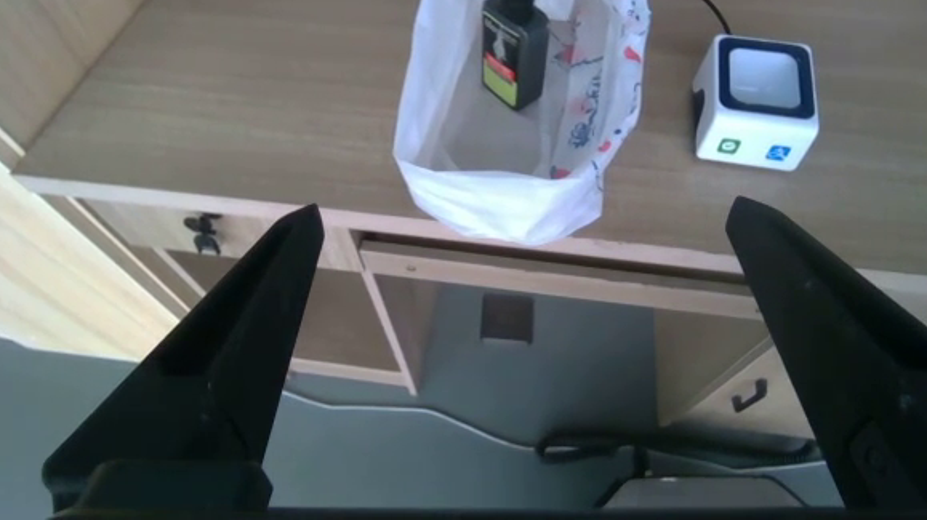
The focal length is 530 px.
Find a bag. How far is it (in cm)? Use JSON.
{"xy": [498, 207], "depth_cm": 37.9}
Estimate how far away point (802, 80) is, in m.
0.463
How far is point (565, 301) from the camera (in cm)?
116.5
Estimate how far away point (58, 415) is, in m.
1.049
